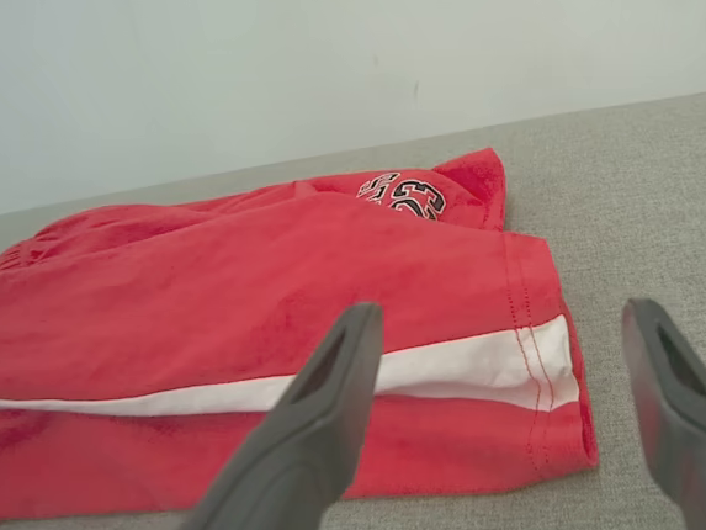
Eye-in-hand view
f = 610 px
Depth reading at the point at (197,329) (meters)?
0.264 metres.

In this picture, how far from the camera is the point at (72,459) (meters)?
0.262 metres.

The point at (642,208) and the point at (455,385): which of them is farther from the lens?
The point at (642,208).

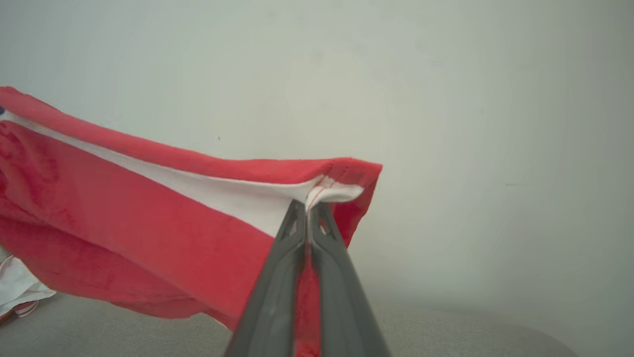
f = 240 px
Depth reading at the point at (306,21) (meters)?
0.424 metres.

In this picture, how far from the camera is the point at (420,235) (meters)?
0.518 metres.

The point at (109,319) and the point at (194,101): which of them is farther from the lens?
The point at (194,101).

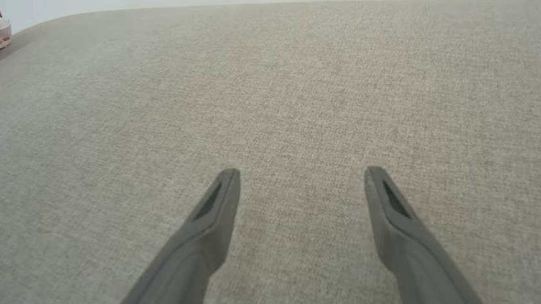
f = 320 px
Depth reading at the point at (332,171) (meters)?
0.127 metres.

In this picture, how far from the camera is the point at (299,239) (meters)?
0.110 metres.

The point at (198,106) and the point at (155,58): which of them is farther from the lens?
The point at (155,58).

